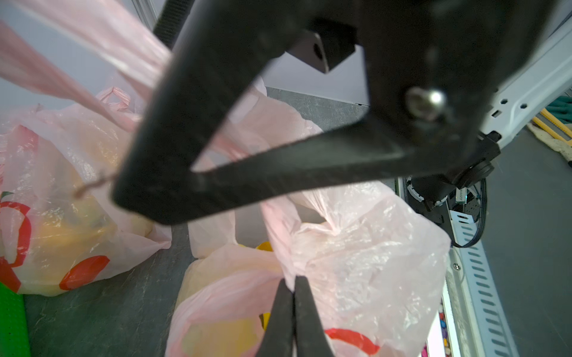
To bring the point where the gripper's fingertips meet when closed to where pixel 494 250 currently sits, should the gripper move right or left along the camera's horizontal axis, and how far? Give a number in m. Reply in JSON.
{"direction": "right", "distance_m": 0.343}

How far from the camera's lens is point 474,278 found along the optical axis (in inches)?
12.02

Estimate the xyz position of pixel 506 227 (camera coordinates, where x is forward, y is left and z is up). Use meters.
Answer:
(0.357, -0.388, -0.086)

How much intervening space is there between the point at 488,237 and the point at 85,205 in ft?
1.974

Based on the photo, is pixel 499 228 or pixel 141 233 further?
pixel 499 228

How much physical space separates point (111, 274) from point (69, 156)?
145 millimetres

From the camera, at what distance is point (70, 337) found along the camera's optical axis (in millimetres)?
244

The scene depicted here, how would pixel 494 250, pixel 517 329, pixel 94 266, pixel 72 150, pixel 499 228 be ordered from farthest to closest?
pixel 499 228, pixel 494 250, pixel 517 329, pixel 94 266, pixel 72 150

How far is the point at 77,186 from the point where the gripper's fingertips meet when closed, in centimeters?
29.0

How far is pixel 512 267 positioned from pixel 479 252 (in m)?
0.047

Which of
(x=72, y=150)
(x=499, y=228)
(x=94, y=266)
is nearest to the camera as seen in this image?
(x=72, y=150)

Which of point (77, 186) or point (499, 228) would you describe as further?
point (499, 228)

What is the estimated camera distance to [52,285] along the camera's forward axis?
230mm

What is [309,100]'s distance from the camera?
0.554m

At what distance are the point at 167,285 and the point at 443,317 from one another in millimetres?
384

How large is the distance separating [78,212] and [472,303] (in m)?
0.531

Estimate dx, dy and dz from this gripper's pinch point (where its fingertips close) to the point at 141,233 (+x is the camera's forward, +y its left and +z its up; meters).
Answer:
(0.178, 0.201, -0.022)

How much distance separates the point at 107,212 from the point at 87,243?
0.146 feet

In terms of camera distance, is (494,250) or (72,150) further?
(494,250)

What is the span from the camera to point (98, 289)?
0.274m

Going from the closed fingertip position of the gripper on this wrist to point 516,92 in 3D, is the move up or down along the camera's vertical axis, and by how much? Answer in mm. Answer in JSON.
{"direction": "up", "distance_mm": 138}

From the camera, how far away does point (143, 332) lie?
25.0 cm

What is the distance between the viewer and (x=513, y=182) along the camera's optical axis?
0.417 metres

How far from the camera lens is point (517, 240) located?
0.343 m

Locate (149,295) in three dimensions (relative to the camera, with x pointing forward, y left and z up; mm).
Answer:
(272, 190, -152)

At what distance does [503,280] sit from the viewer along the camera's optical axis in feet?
1.001

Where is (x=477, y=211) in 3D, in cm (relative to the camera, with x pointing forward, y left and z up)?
(37.4, -35.3, -6.2)
